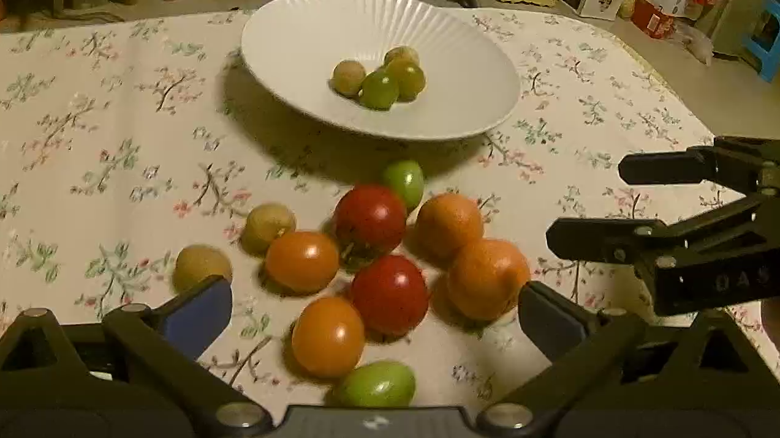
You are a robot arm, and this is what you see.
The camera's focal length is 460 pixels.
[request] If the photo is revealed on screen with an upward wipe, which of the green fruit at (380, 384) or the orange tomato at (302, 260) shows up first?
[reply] the green fruit
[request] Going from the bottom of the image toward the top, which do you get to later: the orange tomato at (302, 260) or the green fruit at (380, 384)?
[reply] the orange tomato
